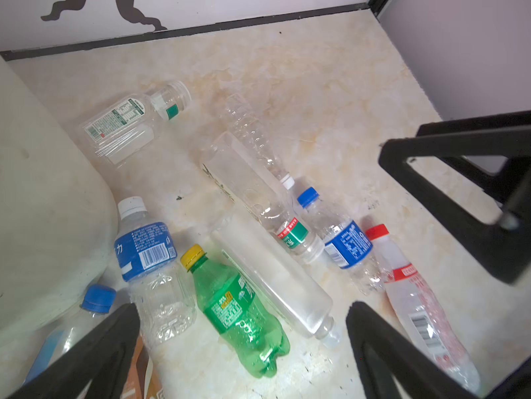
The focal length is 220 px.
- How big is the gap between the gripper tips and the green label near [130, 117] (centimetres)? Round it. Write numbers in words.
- twenty-nine centimetres
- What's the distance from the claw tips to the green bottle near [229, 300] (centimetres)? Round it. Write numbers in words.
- seventeen centimetres
